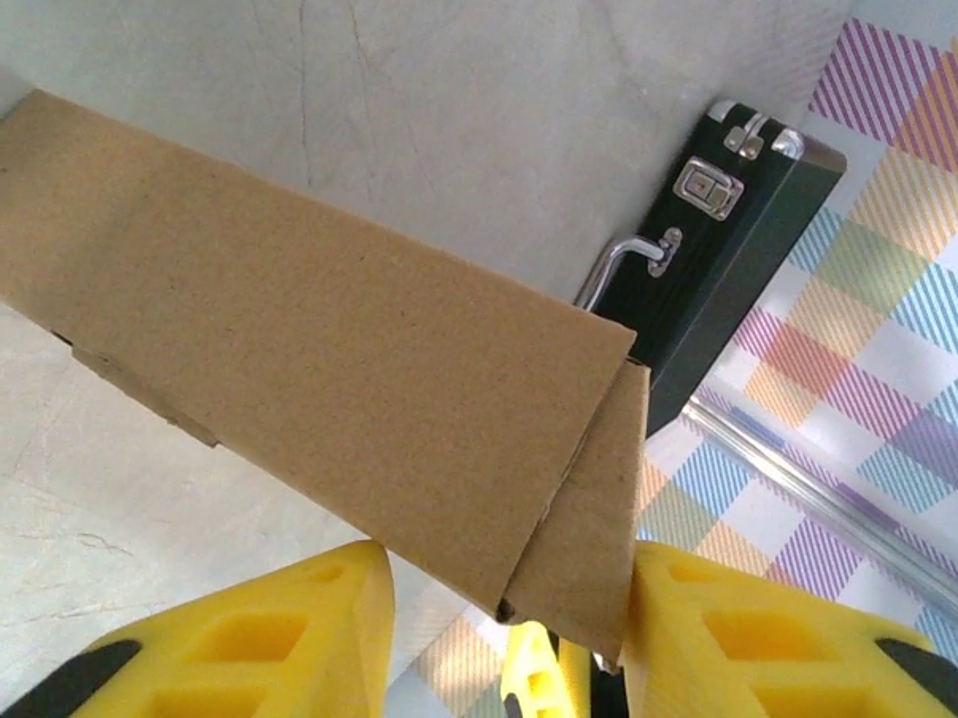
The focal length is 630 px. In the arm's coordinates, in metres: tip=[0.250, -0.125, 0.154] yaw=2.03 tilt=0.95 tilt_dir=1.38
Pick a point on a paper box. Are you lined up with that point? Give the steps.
Paper box: pixel (318, 353)
Spot straight below the gripper: (62, 168)
Gap right in the picture ~ 0.003 m
Gap up in the picture ~ 0.015 m (measured parallel to the ground, though from here the point appears below the landing spot)
Picture right, in the arm's axes = (cos(yaw), sin(yaw)) = (cos(2.03), sin(2.03)) = (-0.443, 0.896)
Picture up, in the arm's axes = (-sin(yaw), cos(yaw)) = (-0.896, -0.443)
Move = gap right * picture right + gap up * picture up = 0.003 * (-0.443, 0.896) + 0.015 * (-0.896, -0.443) = (-0.015, -0.004) m
New position = tip + move = (0.250, -0.125) + (-0.015, -0.004) = (0.235, -0.129) m
Distance to move = sqrt((-0.015)**2 + (-0.004)**2) = 0.016 m
Lined up (within 0.02 m)? 0.016 < 0.02, so yes
